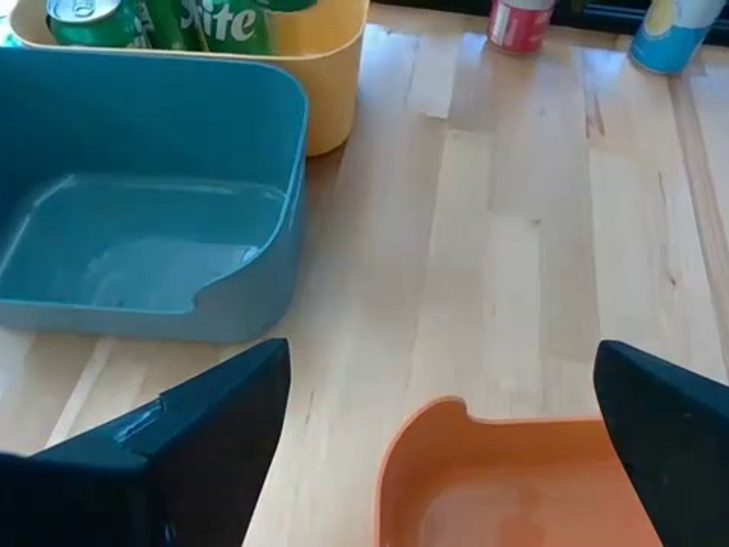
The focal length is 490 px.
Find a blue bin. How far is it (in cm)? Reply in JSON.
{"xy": [99, 167], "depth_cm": 43.4}
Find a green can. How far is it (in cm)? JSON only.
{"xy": [99, 23], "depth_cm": 36.9}
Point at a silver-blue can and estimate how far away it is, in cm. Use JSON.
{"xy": [676, 23], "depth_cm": 50.5}
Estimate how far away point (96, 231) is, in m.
0.411
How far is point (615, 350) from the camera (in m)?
0.097
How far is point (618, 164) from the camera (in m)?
0.477
